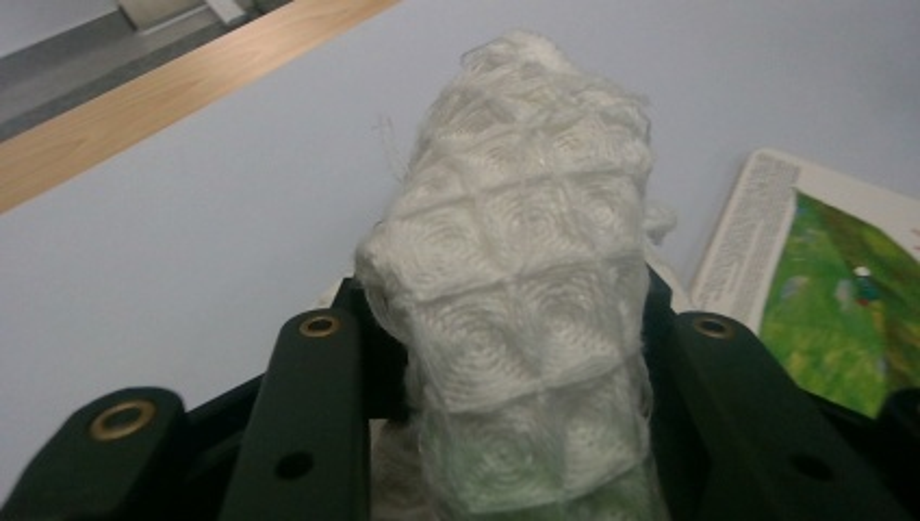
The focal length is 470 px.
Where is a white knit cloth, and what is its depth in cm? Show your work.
Position in the image: (500, 265)
Endpoints: (361, 280), (645, 275)
Apparent size = √((645 − 361)² + (280 − 275)²) = 284 px
Actual size ≈ 4.8 cm
Distance from the camera = focal length × actual size / apparent size = 470 × 4.8 / 284 = 7.9 cm
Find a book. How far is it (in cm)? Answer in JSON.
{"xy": [810, 272], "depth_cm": 22.5}
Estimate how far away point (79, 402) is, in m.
0.223
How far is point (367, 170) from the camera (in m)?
0.285
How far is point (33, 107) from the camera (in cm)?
135.9
